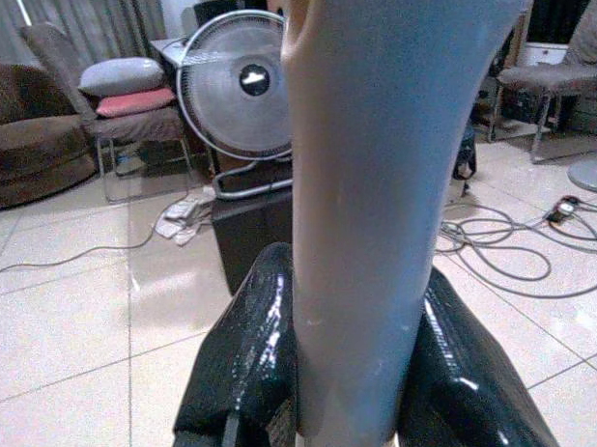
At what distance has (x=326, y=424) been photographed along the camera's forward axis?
0.07 m

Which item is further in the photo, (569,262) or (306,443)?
(569,262)

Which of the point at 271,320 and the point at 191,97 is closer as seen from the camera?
the point at 271,320

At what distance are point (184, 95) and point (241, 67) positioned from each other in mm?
172

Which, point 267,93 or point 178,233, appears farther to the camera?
point 178,233

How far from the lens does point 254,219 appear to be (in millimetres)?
1118

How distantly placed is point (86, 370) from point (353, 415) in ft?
3.88

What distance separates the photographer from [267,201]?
1124mm

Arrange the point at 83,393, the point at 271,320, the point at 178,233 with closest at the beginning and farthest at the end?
the point at 271,320 → the point at 83,393 → the point at 178,233

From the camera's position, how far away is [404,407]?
6.6 cm

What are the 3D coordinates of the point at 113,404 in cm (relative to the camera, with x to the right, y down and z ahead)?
(-44.6, 43.6, 94.9)

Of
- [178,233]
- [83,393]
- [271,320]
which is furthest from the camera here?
[178,233]

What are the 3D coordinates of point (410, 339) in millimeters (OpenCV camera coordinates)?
(17, 18, 61)

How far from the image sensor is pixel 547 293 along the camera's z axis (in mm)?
1089

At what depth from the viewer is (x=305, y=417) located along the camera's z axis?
0.218ft

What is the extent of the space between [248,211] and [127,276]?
0.57m

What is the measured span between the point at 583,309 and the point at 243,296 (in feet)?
4.12

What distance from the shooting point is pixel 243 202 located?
1128mm

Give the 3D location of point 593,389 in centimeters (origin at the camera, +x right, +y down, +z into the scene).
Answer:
(65.4, 36.9, 85.6)

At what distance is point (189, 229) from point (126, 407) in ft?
2.49

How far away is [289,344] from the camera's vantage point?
61 millimetres

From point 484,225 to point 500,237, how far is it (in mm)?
80

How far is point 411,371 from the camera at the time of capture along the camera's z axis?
6.3 cm
